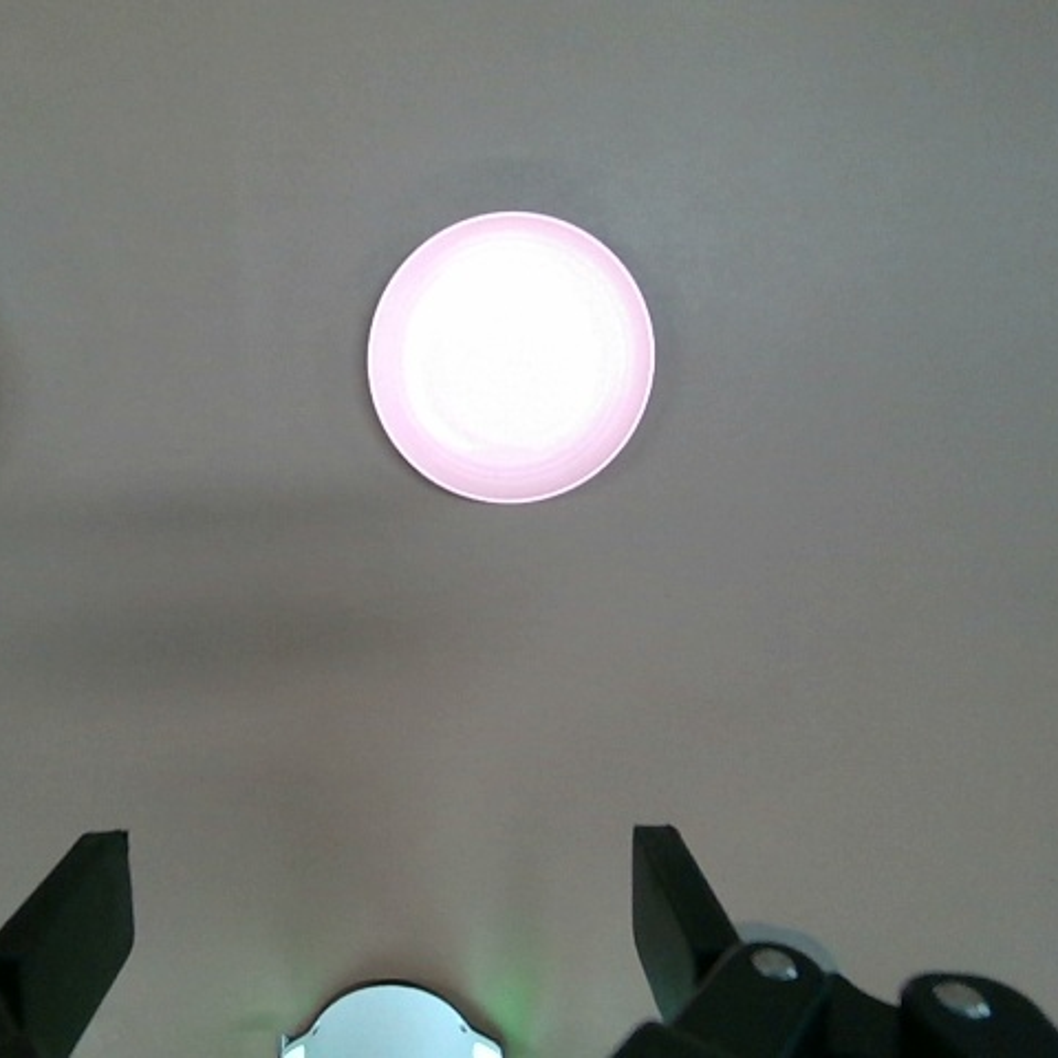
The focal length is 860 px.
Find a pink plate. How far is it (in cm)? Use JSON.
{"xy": [510, 364], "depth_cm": 60.0}
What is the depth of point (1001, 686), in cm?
65.7
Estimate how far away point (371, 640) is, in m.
0.652
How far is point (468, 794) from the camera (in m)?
0.679
